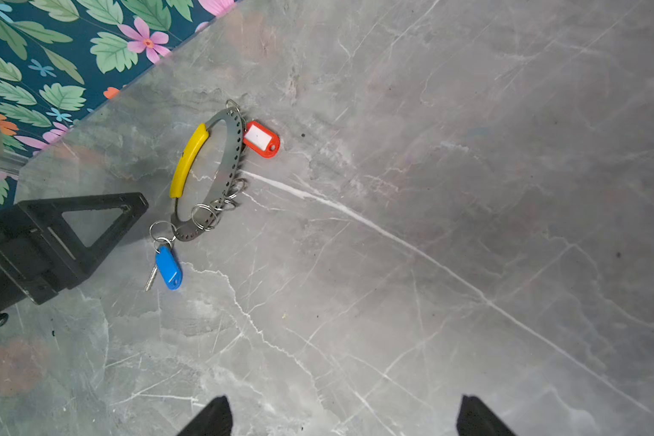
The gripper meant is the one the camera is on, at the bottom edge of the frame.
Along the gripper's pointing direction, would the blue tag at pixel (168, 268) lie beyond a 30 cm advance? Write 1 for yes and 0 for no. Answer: 0
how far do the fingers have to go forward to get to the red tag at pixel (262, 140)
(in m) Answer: 0.215 m
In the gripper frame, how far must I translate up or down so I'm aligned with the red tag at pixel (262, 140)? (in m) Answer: 0.051 m up
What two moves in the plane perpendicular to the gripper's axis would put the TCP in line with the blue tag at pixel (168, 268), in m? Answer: 0.175 m to the left and 0.062 m down
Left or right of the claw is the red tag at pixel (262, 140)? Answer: left
